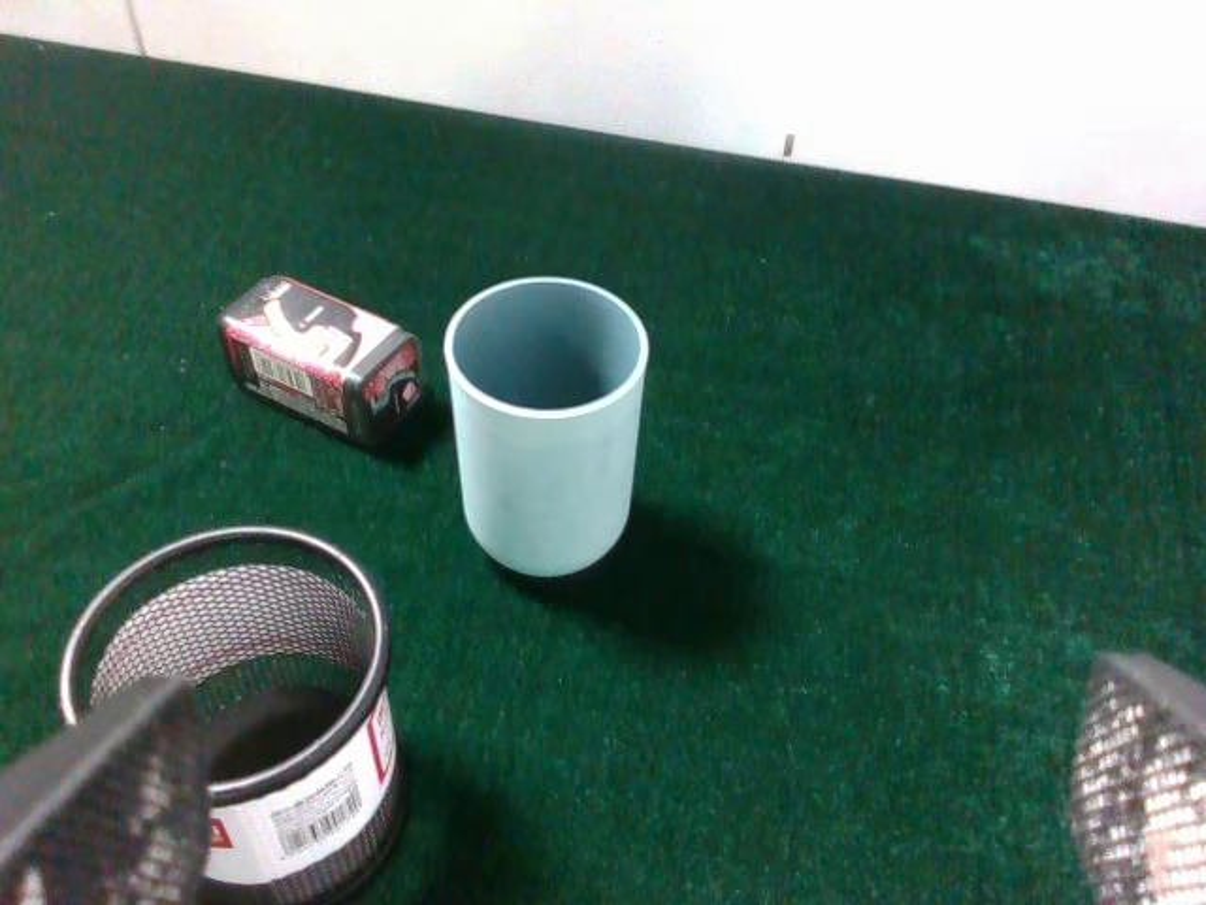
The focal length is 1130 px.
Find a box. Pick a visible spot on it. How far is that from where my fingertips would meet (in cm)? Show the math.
Where the fingertips would meet: at (643, 751), depth ≈ 12.0 cm
Box: at (311, 353), depth ≈ 48.2 cm
Forward = object depth - fingertip depth = 48.2 - 12.0 = 36.2 cm
Right of the fingertips ≈ -12.6 cm
Down from the fingertips ≈ -7.5 cm
Straight-line distance = √(forward² + right² + down²) = √(36.2² + (-12.6)² + (-7.5)²) = 39.1 cm
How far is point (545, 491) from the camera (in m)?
0.41
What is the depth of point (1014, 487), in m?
0.50
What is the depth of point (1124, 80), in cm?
58.5
